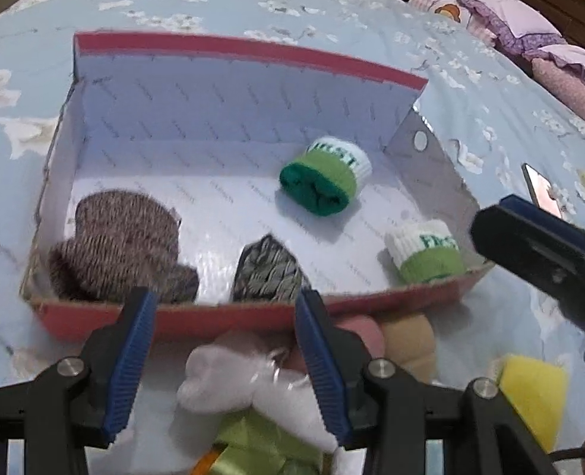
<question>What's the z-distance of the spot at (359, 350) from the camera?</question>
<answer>9.2 cm.</answer>
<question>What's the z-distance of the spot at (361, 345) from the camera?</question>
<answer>9.4 cm.</answer>
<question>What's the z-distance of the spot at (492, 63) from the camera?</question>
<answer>96.3 cm.</answer>
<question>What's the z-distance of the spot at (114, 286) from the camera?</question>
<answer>13.5 cm.</answer>
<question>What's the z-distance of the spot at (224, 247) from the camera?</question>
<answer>21.8 cm.</answer>
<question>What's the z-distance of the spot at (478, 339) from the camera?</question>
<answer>23.5 cm.</answer>
